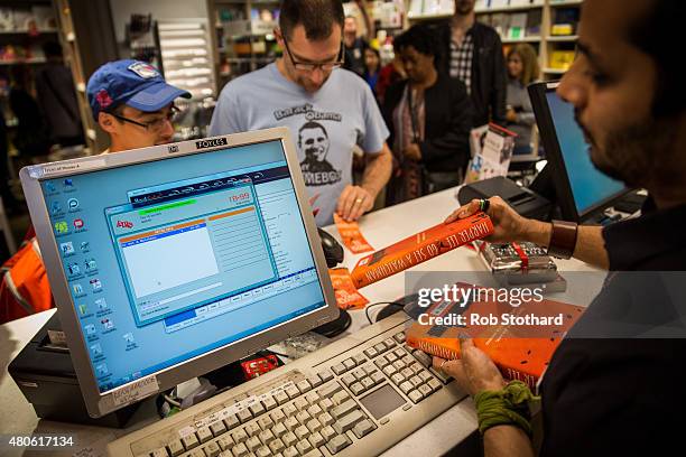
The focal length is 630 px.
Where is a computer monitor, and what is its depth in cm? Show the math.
Pixel: (177, 260)
Edge pixels: (54, 294), (314, 222)
Apparent span = √((314 - 54)² + (294 - 222)²) = 270 px
Real span ≈ 34.2 cm
Distance from the camera = focal length · real span / apparent span = 630 · 34.2 / 270 = 79.8 cm
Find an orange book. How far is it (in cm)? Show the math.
Pixel: (498, 330)
Edge pixels: (408, 328), (565, 333)
Apparent span = √((565 - 408)² + (333 - 328)²) = 157 px
Real span ≈ 22.1 cm
Distance from the camera = focal length · real span / apparent span = 630 · 22.1 / 157 = 88.7 cm
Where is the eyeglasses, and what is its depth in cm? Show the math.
Pixel: (153, 123)
Edge pixels: (110, 113), (177, 117)
Apparent span = √((177 - 110)² + (117 - 113)²) = 67 px
Real span ≈ 14.8 cm
Distance from the camera = focal length · real span / apparent span = 630 · 14.8 / 67 = 139.2 cm
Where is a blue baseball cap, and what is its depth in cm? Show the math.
Pixel: (130, 87)
Edge pixels: (86, 86), (189, 93)
Apparent span = √((189 - 86)² + (93 - 86)²) = 103 px
Real span ≈ 22.0 cm
Distance from the camera = focal length · real span / apparent span = 630 · 22.0 / 103 = 134.6 cm
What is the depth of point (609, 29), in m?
0.636
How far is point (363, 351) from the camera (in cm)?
87.3
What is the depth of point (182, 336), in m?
0.799
